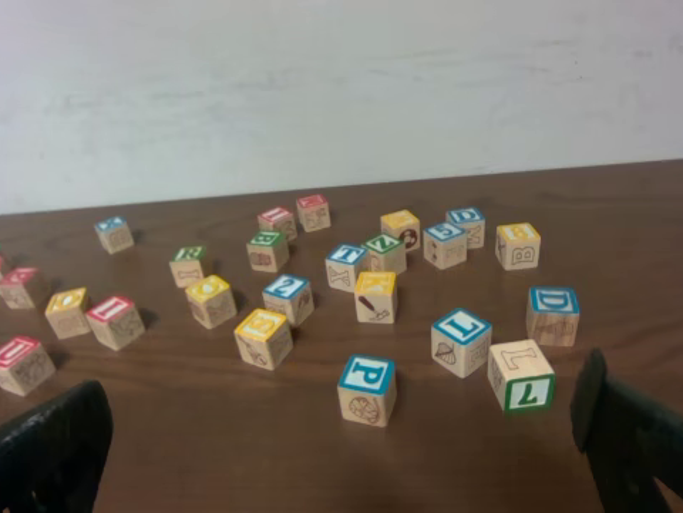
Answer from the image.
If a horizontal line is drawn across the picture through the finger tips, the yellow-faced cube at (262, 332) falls above it.
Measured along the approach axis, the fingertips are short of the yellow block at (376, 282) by 0.255 m.
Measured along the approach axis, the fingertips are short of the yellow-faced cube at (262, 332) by 0.209 m.
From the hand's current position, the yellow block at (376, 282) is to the right.
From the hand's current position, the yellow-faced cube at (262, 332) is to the left.
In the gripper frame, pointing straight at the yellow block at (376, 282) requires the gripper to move down.
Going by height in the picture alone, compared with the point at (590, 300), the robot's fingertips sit lower.
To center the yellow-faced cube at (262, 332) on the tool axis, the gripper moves 0.056 m to the left and 0.120 m down.
